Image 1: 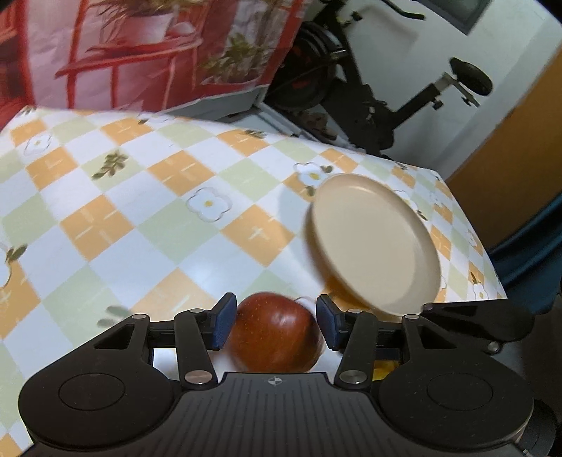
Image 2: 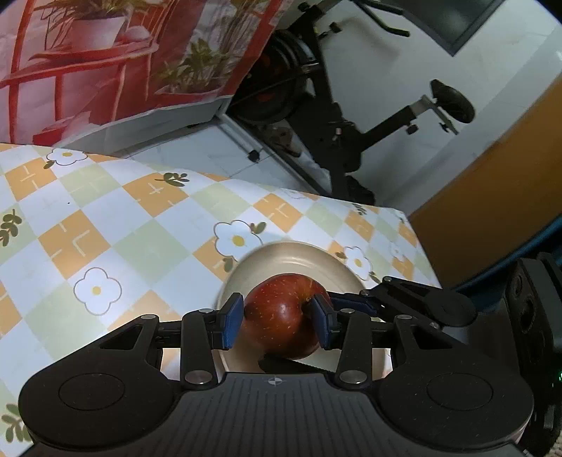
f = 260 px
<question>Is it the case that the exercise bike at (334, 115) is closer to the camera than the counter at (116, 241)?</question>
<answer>No.</answer>
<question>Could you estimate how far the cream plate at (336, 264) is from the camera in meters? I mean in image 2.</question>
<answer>Approx. 0.300 meters.</answer>
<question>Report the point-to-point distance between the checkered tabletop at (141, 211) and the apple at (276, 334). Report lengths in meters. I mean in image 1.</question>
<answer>Approx. 0.170 meters.</answer>
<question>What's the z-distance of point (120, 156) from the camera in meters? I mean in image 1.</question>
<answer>Approx. 0.246 meters.</answer>
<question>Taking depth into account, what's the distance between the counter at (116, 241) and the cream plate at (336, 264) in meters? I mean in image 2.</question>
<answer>Approx. 0.237 meters.</answer>
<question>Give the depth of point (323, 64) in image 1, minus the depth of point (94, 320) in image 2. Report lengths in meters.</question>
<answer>0.815 meters.</answer>
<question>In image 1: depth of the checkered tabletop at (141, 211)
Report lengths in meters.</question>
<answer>Approx. 0.222 meters.</answer>
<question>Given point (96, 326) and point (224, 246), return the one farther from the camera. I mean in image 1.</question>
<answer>Point (224, 246).</answer>
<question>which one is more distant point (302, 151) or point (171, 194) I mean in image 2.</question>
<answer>Point (302, 151).</answer>
